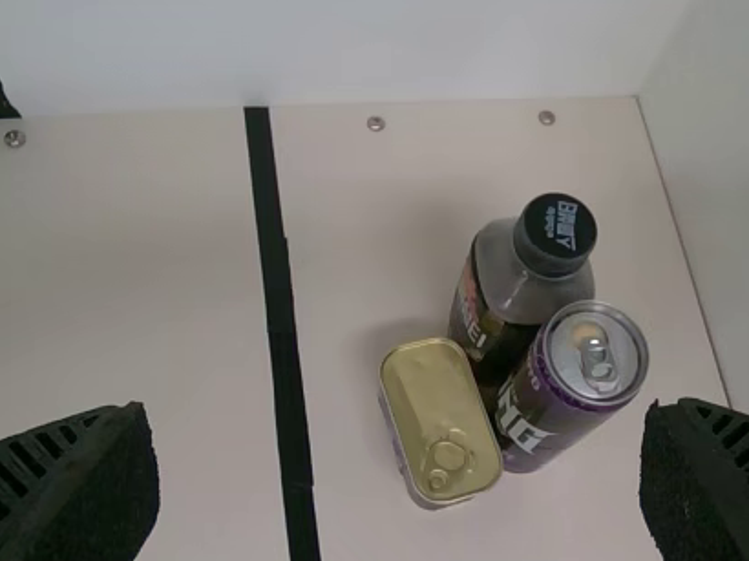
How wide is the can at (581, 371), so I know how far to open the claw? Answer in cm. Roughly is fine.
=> I'd put it at 5 centimeters.
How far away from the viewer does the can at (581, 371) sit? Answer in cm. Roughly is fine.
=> It's roughly 35 centimeters from the lens.
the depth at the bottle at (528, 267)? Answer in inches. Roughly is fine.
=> Close to 14 inches.
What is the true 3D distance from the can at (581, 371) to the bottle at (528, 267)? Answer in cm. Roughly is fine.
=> About 6 centimeters.
